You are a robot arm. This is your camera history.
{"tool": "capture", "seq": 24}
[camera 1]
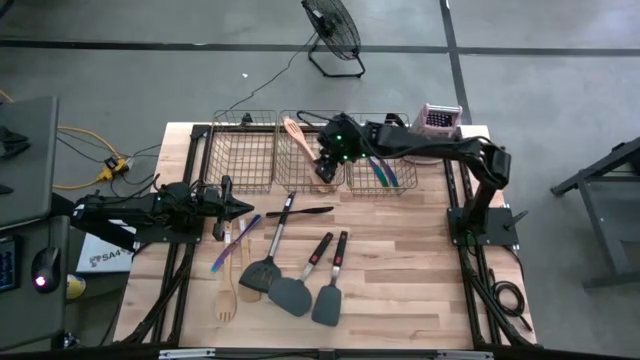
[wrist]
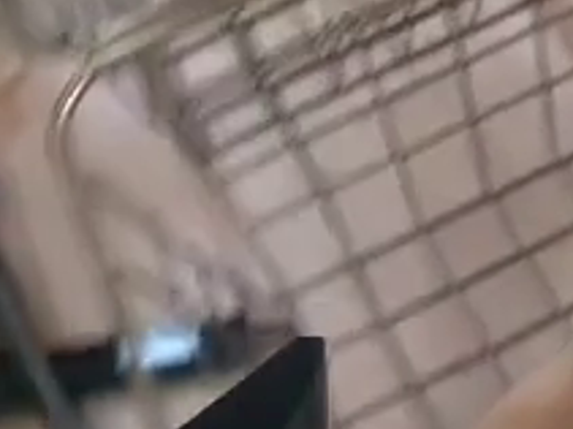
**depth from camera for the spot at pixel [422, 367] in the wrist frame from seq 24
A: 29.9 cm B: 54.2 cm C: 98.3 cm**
A: 29.9 cm

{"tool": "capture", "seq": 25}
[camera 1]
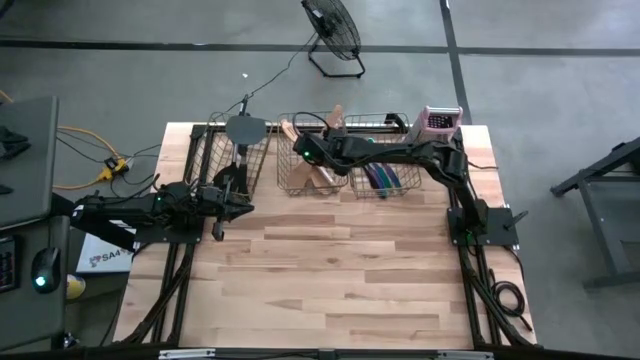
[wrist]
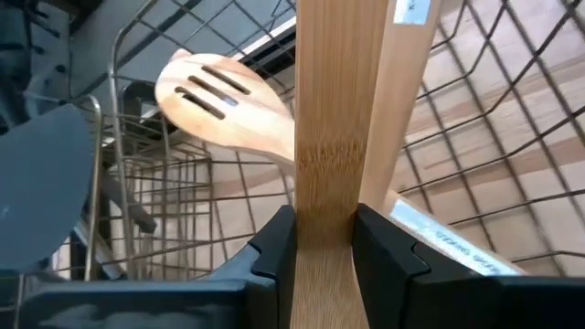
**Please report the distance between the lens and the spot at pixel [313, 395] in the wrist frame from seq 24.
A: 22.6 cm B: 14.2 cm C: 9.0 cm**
C: 9.0 cm

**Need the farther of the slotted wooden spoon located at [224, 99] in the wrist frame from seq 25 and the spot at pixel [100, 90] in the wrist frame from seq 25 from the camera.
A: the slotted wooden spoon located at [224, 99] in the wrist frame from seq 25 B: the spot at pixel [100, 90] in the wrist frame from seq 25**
B: the spot at pixel [100, 90] in the wrist frame from seq 25

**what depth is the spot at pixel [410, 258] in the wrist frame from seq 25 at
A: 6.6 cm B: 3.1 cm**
A: 6.6 cm

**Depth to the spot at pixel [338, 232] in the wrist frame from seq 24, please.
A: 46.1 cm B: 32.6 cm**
B: 32.6 cm

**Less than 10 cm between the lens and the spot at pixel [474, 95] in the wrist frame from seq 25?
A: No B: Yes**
A: No

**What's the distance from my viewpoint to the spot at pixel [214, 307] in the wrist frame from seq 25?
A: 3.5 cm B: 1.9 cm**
A: 3.5 cm

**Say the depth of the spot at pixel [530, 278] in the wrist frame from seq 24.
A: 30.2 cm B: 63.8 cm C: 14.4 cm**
A: 30.2 cm

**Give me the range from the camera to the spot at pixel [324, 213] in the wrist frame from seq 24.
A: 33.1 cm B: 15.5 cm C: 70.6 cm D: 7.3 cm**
A: 33.1 cm

